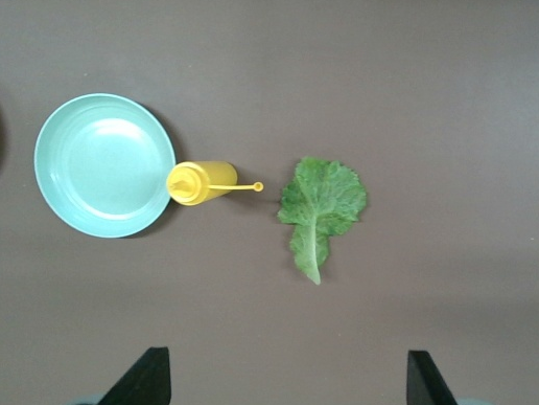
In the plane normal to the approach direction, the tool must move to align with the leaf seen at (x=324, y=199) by 0.022 metres right and 0.031 metres up.
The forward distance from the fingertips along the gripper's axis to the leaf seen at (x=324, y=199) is 0.409 metres.
